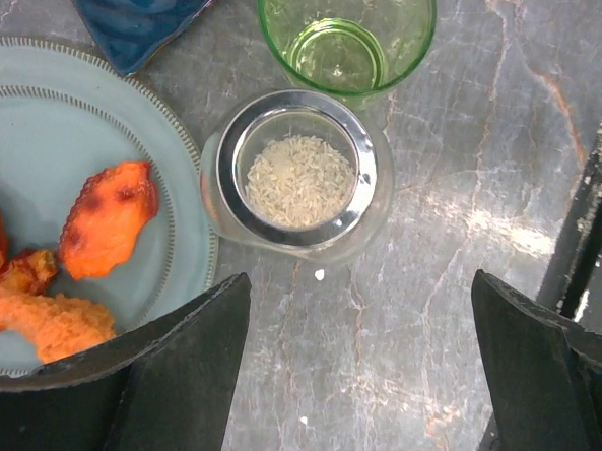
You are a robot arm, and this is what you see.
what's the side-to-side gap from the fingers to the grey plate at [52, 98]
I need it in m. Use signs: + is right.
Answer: -0.183
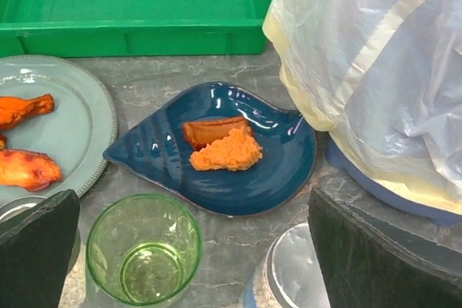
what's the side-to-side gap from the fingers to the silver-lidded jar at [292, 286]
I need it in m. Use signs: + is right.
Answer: 0.055
